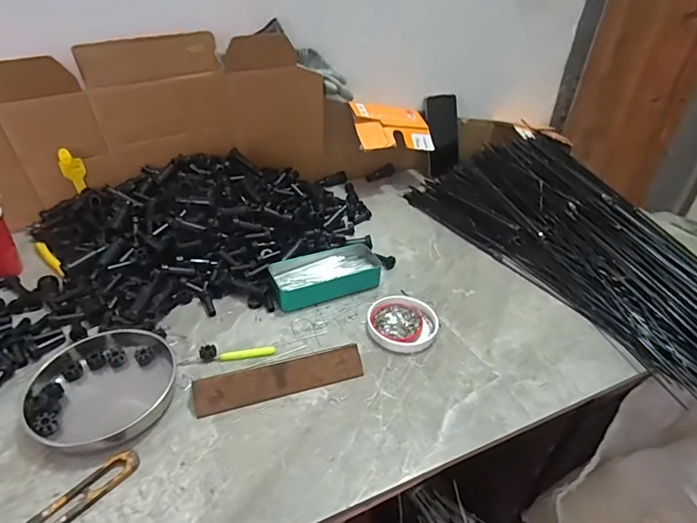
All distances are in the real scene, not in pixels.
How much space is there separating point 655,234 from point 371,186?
0.519m

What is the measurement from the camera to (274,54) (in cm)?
71.8

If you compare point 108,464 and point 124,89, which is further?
point 124,89

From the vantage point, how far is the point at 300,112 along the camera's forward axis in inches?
31.98

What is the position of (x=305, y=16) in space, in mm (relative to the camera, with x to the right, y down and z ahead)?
(-99, -566, 1013)

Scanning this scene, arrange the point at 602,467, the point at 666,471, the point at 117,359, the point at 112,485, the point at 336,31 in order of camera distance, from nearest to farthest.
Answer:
the point at 112,485 → the point at 117,359 → the point at 666,471 → the point at 602,467 → the point at 336,31

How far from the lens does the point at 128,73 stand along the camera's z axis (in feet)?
2.238

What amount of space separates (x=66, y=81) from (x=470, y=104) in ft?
2.681

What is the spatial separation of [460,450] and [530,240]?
40.0 centimetres

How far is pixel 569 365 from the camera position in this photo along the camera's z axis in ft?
1.779

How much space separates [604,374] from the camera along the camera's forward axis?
0.532 m

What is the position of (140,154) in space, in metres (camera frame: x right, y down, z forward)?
(-0.359, -0.184, 0.761)

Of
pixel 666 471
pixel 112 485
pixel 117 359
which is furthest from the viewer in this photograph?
pixel 666 471

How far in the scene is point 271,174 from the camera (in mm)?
816

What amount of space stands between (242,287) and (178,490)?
0.900 feet

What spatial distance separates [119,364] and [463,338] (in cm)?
41.6

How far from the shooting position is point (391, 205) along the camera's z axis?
0.859m

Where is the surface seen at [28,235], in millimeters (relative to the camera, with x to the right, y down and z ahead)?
(-515, -41, 711)

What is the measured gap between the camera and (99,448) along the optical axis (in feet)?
1.382

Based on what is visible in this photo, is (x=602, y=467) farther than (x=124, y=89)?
Yes

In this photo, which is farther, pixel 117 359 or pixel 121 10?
pixel 121 10

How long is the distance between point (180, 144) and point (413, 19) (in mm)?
556

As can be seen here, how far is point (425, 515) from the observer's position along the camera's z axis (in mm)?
1122
